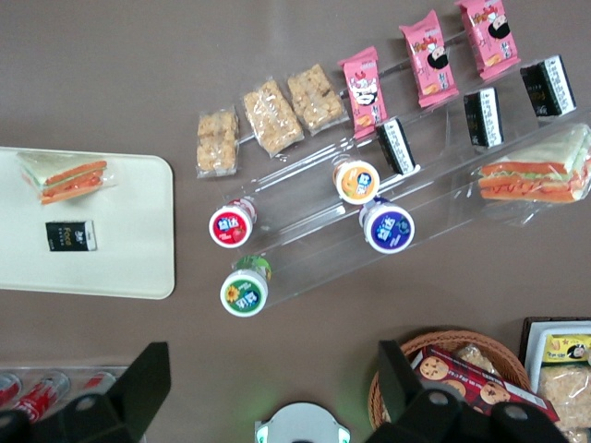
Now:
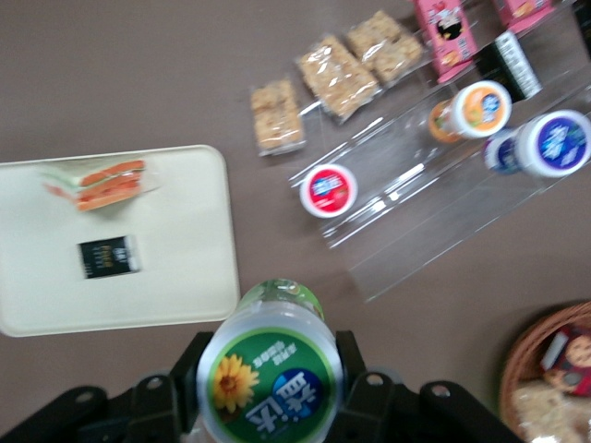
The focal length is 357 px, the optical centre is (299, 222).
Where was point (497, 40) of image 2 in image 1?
[386, 124]
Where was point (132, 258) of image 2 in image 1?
[89, 240]
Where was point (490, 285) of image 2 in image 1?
[381, 304]
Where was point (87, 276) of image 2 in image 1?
[50, 249]
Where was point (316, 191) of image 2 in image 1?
[219, 227]
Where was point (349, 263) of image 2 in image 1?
hidden
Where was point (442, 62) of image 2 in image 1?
[356, 123]
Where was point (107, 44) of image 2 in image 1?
[81, 56]
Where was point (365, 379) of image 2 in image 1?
on the gripper
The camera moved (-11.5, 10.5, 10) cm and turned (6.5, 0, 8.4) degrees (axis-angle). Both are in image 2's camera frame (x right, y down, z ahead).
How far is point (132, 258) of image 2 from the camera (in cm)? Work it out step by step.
Same point in image 1: (89, 240)
Lens distortion: small
Without the rotation = (89, 240) rotated by (-6.5, 0, -8.4) degrees = (93, 312)
Disparity in y = 312 − 258 = 54 px
Pixels from centre = 312 − 222 = 90 px
Depth = (focal length × move down − pixels from centre × move ahead) ÷ disparity = (357 × 10.5 − 90 × 10) ÷ 54 = (3748.5 − 900) ÷ 54 = 2848.5 ÷ 54 = 52.8 cm
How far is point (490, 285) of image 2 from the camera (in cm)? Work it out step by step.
Same point in image 1: (381, 304)
Lens distortion: small
Without the rotation = (381, 304) rotated by (-6.5, 0, -8.4) degrees = (398, 334)
Disparity in x = 398 − 490 = -92 px
Pixels from centre = 398 − 299 = 99 px
Depth = (focal length × move right − pixels from centre × move ahead) ÷ disparity = (357 × (-11.5) − 99 × 10) ÷ (-92) = (-4105.5 − 990) ÷ (-92) = -5095.5 ÷ (-92) = 55.4 cm
